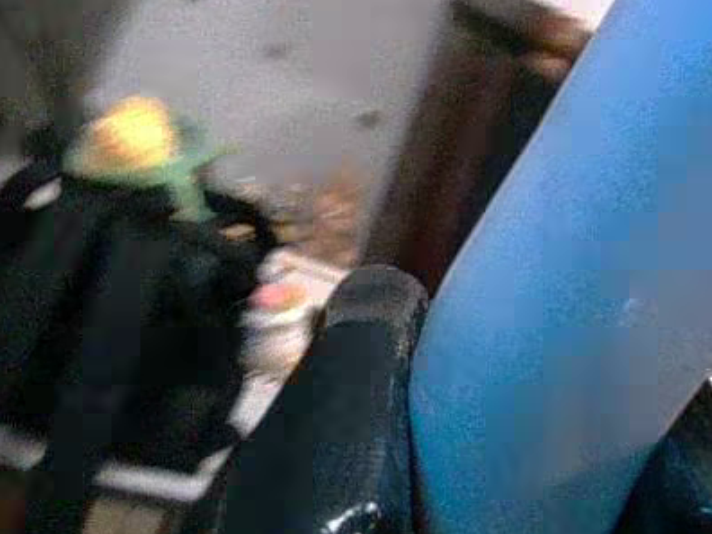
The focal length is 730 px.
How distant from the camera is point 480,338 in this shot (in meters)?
0.062

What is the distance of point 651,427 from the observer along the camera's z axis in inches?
2.35

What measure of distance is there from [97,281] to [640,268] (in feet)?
1.770

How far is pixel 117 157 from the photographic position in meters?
0.586

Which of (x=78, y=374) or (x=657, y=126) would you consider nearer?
(x=657, y=126)

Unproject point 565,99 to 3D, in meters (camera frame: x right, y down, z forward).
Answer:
(0.018, -0.015, 0.061)

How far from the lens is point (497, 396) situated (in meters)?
0.061

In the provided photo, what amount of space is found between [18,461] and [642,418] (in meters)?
0.586

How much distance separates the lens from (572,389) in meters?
0.059

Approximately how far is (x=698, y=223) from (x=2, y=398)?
562 millimetres

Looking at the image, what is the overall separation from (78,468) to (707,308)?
21.15 inches

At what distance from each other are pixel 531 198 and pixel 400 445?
0.92 inches

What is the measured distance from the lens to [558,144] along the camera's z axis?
6.0 cm

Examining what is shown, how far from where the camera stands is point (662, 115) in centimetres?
5.4

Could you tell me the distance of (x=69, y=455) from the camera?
52.6 centimetres

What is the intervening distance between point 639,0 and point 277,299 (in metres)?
0.654

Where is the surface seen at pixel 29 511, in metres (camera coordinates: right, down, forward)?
(-0.218, 0.164, 0.521)

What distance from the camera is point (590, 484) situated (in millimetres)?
61

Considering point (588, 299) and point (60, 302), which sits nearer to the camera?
point (588, 299)

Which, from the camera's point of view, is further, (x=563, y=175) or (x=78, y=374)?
(x=78, y=374)

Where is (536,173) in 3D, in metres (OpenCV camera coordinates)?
(0.016, -0.008, 0.061)
